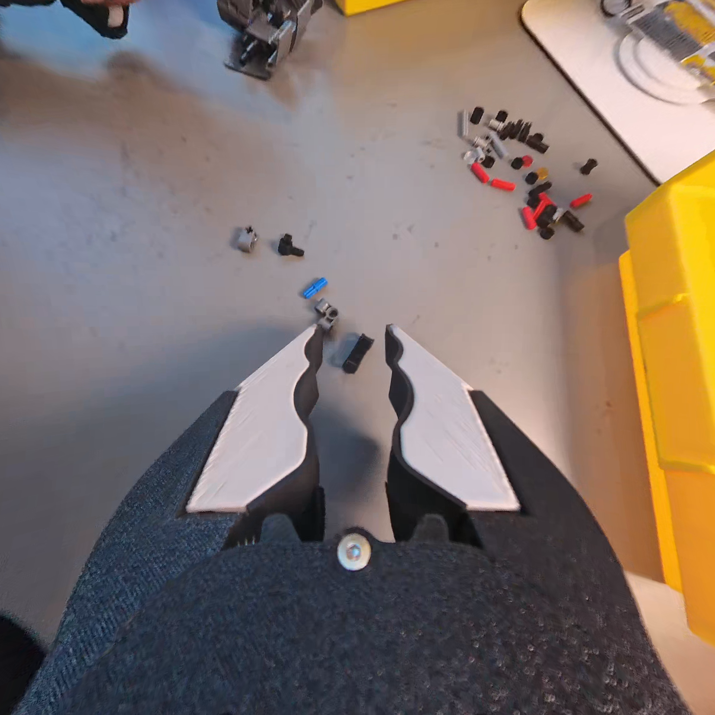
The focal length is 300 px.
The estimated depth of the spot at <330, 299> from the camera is 7 inches.
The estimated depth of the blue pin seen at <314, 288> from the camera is 7 inches.
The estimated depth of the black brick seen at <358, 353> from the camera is 7 inches.
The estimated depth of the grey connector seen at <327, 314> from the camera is 7 inches.
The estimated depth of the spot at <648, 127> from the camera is 9 inches.
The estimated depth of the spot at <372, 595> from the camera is 2 inches.
